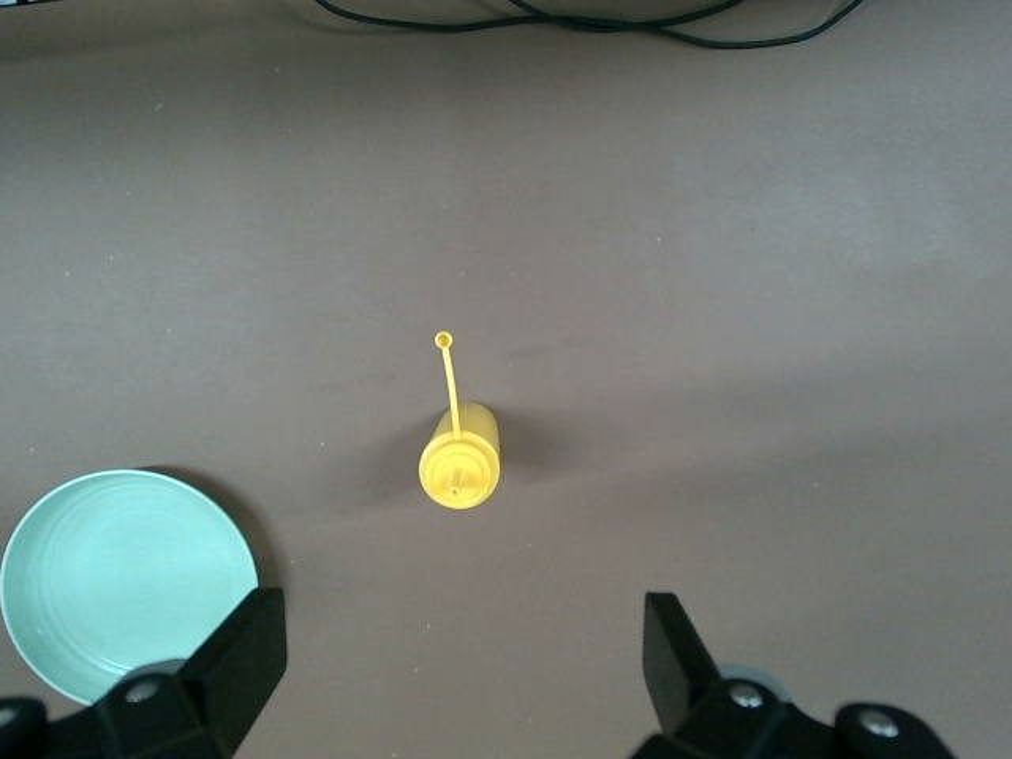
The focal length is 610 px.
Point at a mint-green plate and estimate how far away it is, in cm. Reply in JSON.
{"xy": [124, 568], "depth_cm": 49.8}
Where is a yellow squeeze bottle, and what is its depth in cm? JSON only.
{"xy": [459, 467], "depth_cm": 35.0}
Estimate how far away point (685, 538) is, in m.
0.514
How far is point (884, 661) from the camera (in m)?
0.531
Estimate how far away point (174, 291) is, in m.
0.485
